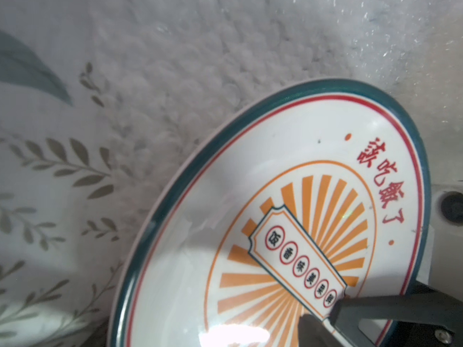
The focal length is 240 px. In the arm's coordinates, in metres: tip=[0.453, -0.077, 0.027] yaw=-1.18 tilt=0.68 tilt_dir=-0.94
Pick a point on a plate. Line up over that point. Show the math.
Plate: at (287, 222)
Going straight down, the gripper lands at: (212, 322)
Gap right in the picture ~ 0.040 m
Gap up in the picture ~ 0.030 m
Picture right, in the arm's axes = (cos(yaw), sin(yaw)) = (cos(-1.18), sin(-1.18)) = (0.381, -0.925)
Picture up, in the arm's axes = (-sin(yaw), cos(yaw)) = (0.925, 0.381)
Move = gap right * picture right + gap up * picture up = 0.040 * (0.381, -0.925) + 0.030 * (0.925, 0.381) = (0.043, -0.026) m
New position = tip + move = (0.453, -0.077) + (0.043, -0.026) = (0.496, -0.103) m
Distance to move = sqrt(0.043**2 + (-0.026)**2) = 0.050 m
Lined up already (within 0.02 m)? 0.050 >= 0.02, so no
